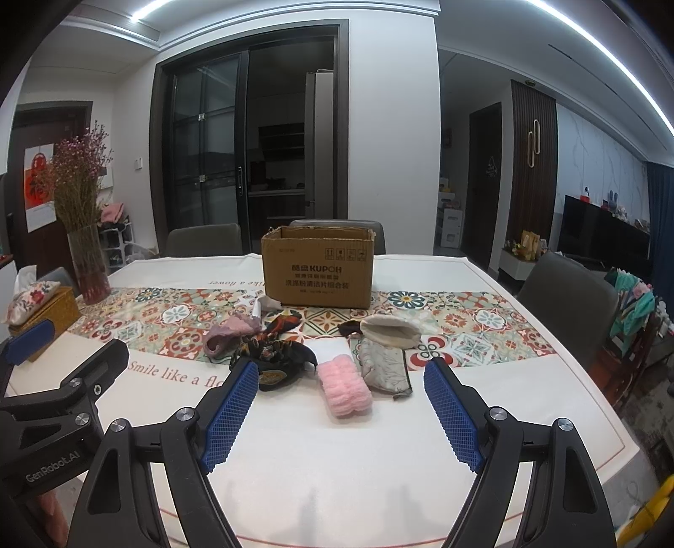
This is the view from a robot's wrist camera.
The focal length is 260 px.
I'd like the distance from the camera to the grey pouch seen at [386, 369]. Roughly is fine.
38 centimetres

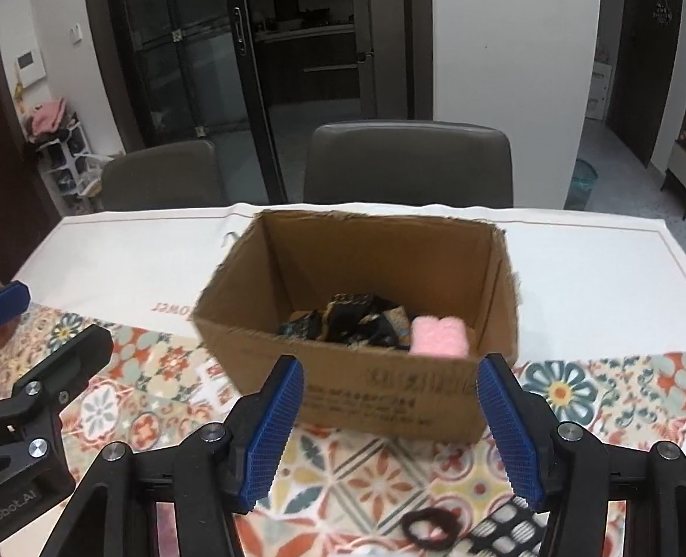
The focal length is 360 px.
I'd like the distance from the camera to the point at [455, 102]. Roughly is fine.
116 centimetres

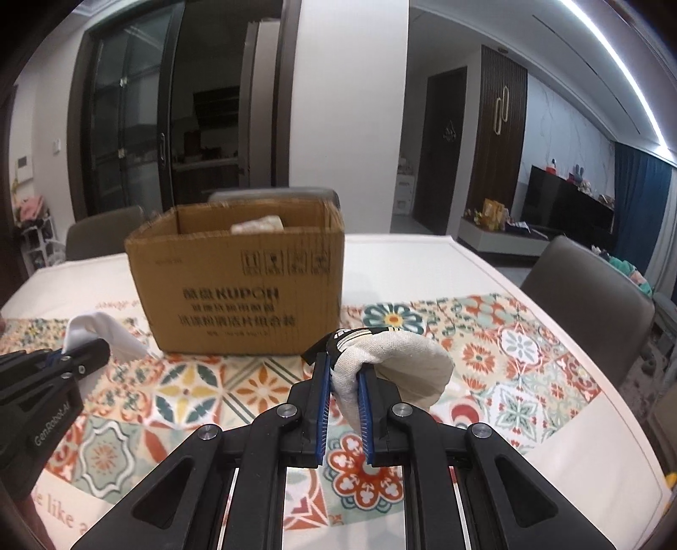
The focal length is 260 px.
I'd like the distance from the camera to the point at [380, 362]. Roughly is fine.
11 centimetres

